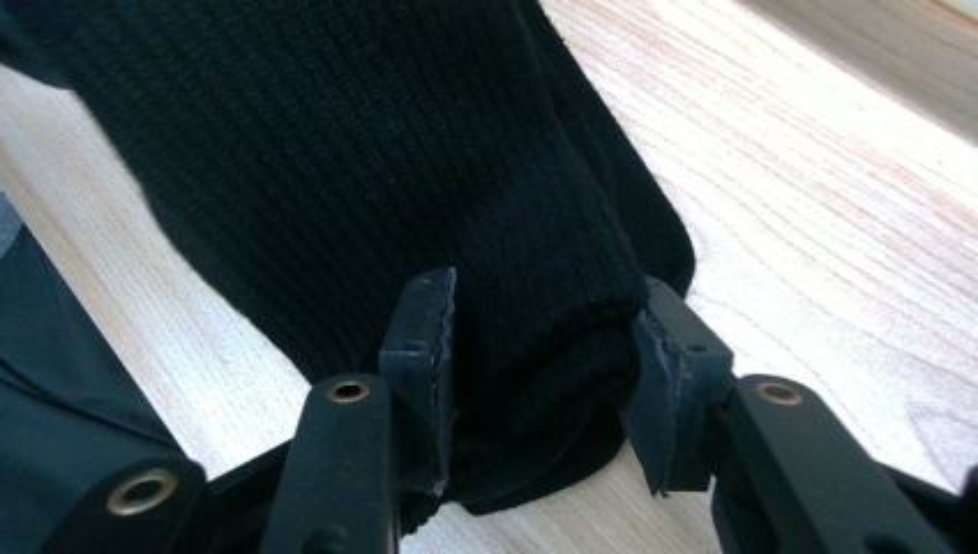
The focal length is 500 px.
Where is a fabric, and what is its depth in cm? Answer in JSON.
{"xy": [365, 141], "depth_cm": 8.5}
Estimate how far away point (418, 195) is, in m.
0.090
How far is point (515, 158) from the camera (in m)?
0.093
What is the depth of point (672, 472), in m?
0.074
